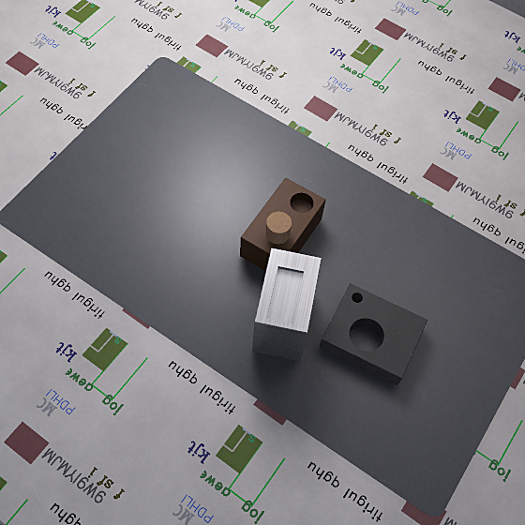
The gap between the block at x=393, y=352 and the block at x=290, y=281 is 15 mm.
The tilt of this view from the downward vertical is 27 deg.
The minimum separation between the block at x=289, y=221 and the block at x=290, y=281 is 6 mm.
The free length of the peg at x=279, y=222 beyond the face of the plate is 21 mm.
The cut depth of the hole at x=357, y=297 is 13 mm.
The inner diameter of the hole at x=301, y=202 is 24 mm.
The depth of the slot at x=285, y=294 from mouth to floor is 4 mm.
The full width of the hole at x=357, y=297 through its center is 11 mm.
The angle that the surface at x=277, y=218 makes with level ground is 0 deg.
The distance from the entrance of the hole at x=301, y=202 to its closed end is 12 mm.
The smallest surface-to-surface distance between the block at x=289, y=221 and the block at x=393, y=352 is 63 mm.
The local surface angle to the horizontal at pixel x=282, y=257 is 0 deg.
